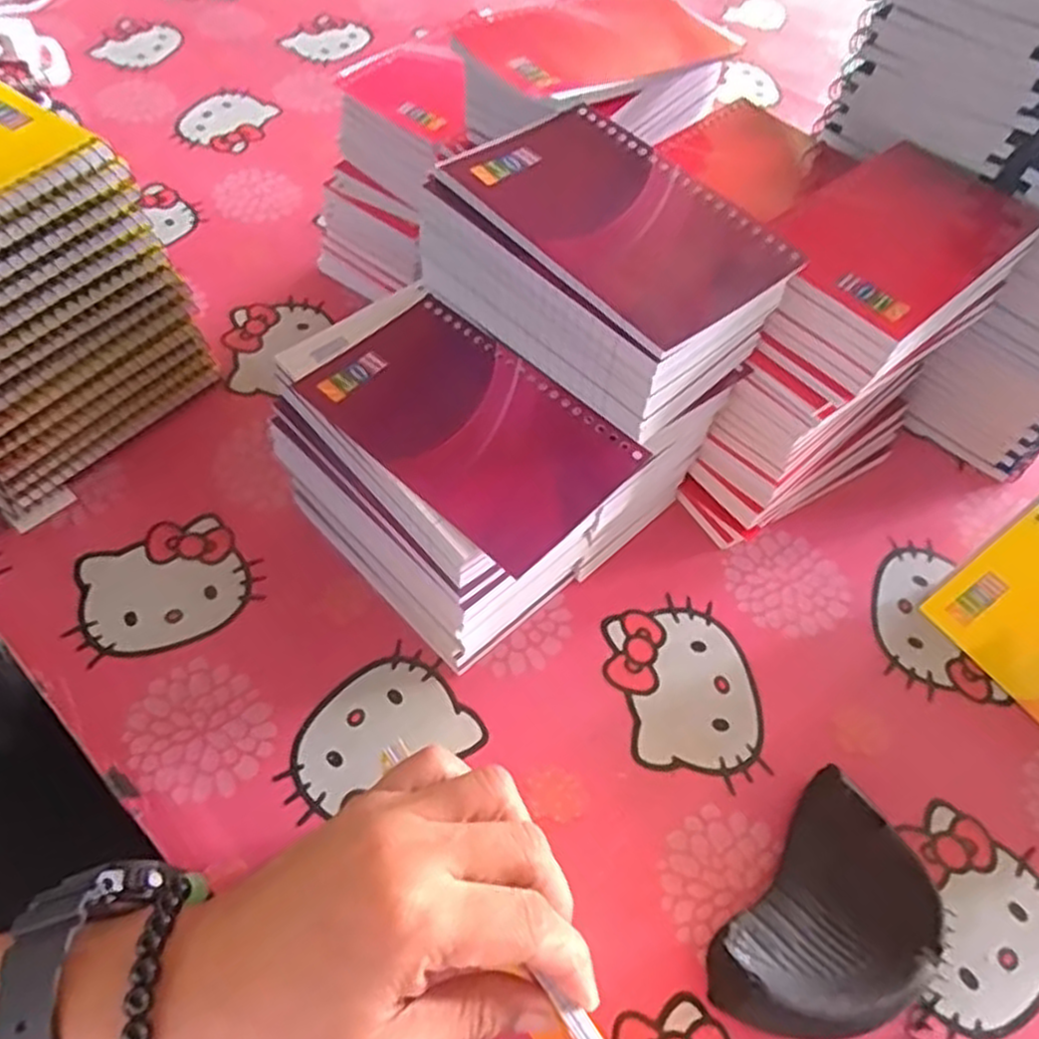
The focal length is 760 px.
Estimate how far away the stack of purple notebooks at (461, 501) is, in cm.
35.3
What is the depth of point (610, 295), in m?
0.323
